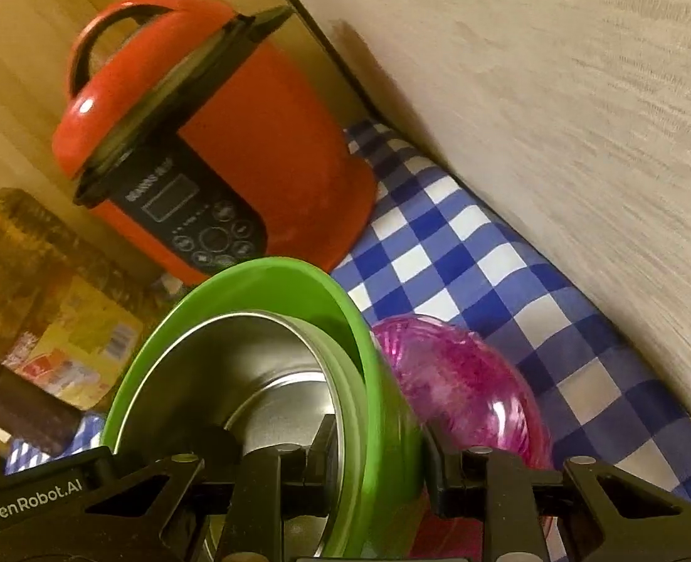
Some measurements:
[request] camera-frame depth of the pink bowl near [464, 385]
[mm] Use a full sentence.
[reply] The distance from the camera to the pink bowl near [464, 385] is 206 mm.
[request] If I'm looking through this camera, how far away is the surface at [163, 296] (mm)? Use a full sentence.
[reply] The surface at [163, 296] appears at a camera distance of 552 mm.
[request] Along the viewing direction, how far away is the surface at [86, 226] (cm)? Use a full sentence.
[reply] The surface at [86, 226] appears at a camera distance of 53.3 cm.
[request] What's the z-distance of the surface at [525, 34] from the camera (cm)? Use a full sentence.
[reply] The surface at [525, 34] lies at roughly 13.1 cm from the camera.
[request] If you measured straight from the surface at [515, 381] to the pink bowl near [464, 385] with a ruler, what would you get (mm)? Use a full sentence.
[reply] The straight-line distance between the surface at [515, 381] and the pink bowl near [464, 385] is 24 mm.
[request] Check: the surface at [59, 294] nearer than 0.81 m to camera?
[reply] Yep
